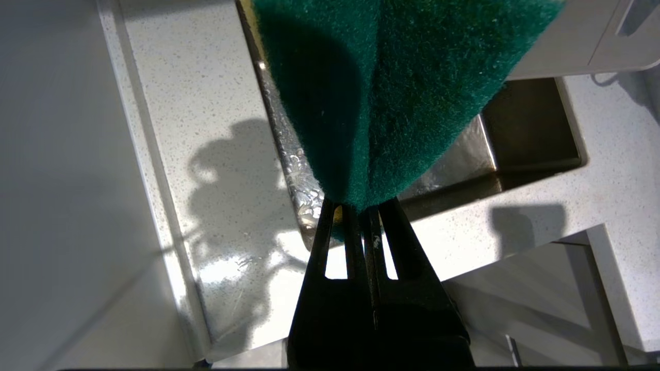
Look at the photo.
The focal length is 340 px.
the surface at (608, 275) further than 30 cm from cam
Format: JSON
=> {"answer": true}
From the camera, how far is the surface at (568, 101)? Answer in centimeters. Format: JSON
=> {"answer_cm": 50.7}
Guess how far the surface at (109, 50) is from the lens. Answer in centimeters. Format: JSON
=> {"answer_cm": 34.9}
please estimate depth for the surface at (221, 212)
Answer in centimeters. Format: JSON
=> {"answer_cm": 38.9}
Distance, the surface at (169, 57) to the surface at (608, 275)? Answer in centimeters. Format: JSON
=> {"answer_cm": 71.4}
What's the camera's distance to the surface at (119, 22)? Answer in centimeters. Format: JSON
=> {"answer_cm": 36.9}
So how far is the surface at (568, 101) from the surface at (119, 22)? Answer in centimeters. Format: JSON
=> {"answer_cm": 61.3}
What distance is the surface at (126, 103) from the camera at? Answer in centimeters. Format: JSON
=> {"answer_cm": 35.6}
